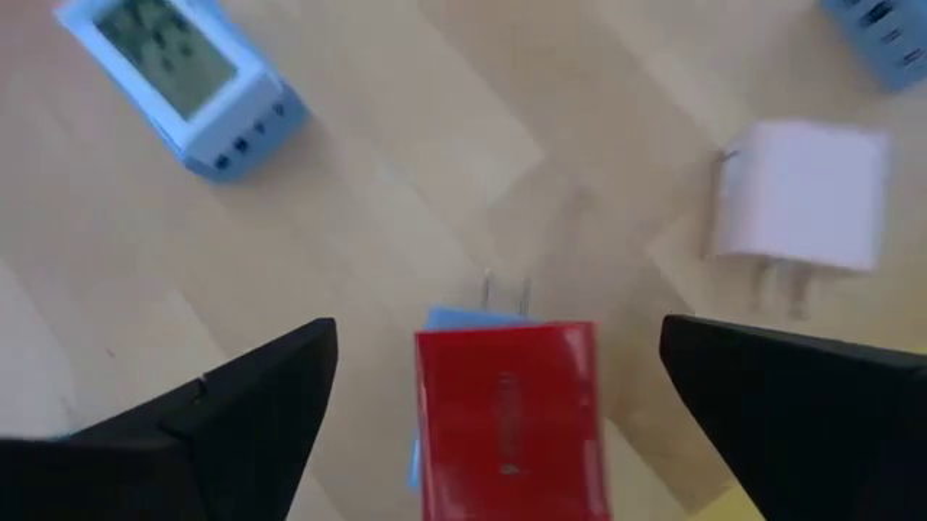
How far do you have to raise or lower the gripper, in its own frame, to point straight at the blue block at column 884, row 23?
The gripper should go 7.5 cm up.

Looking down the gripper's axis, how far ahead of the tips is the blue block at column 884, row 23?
About 8.1 cm, forward only.

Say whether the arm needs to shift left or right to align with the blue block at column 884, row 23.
Hmm, right.

